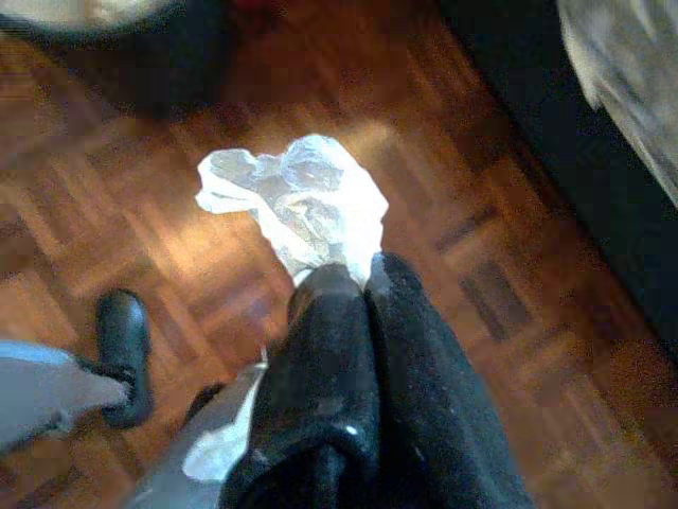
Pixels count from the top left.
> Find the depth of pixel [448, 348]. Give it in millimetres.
64mm.
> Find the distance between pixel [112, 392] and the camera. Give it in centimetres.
51.2cm.
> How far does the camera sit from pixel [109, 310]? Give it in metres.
0.582m.
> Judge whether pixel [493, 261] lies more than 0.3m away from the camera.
Yes.
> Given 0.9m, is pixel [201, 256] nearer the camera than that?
Yes.
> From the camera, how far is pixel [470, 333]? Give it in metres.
0.667m.
